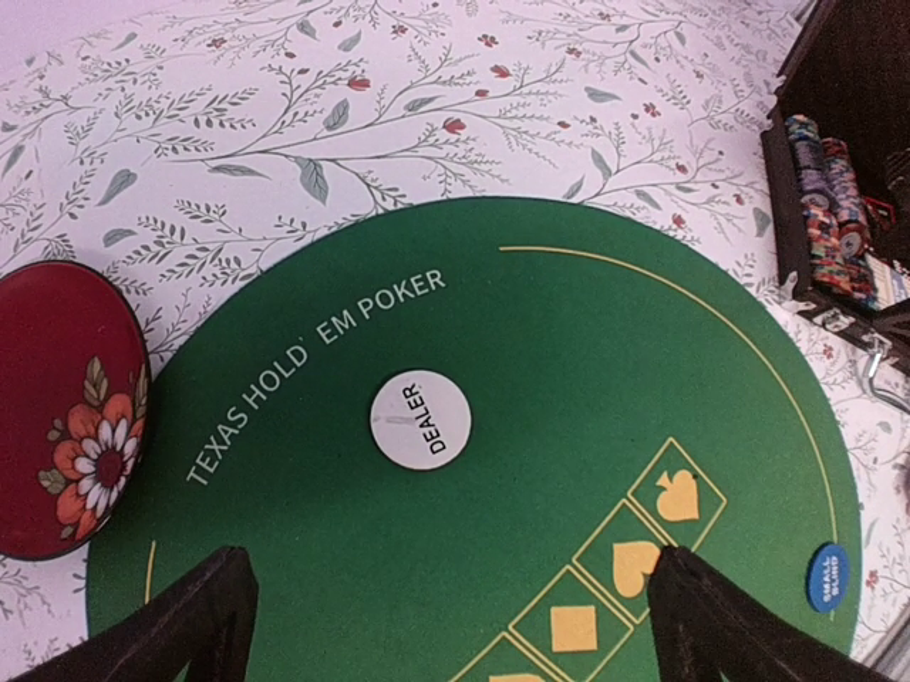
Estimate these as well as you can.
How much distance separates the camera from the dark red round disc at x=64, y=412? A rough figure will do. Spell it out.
seven inches
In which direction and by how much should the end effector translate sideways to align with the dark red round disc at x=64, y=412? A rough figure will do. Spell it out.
left eight inches
